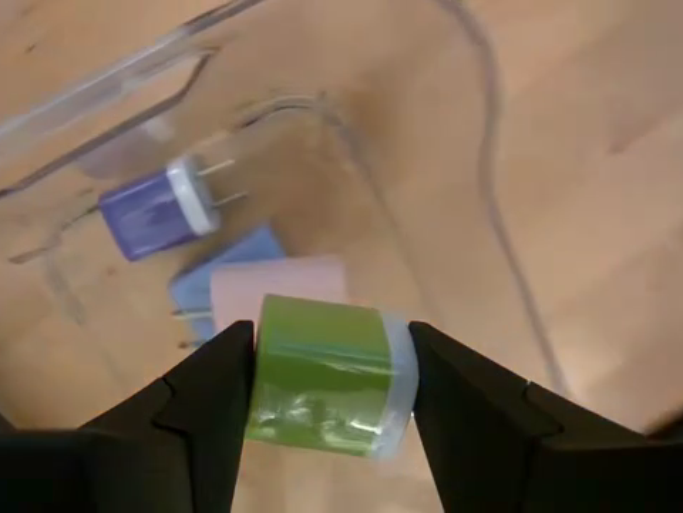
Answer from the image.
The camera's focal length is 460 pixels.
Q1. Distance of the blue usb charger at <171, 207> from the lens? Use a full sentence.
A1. Measured from the camera, the blue usb charger at <171, 207> is 16.4 centimeters away.

